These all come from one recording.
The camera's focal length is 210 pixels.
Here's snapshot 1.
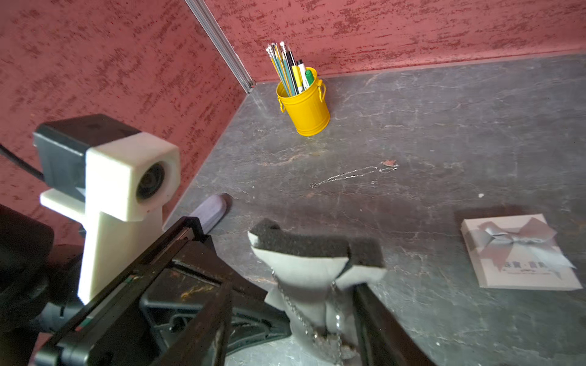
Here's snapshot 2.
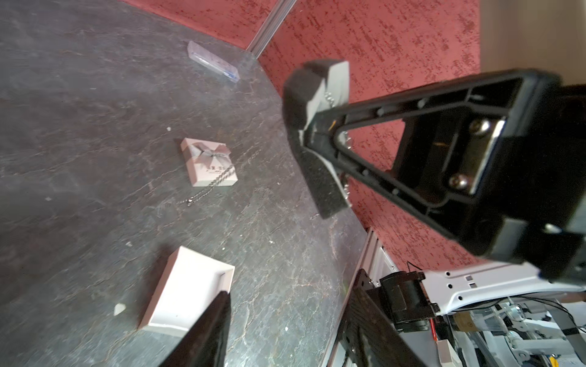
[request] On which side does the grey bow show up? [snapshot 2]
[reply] left
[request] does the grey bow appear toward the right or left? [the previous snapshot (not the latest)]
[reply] right
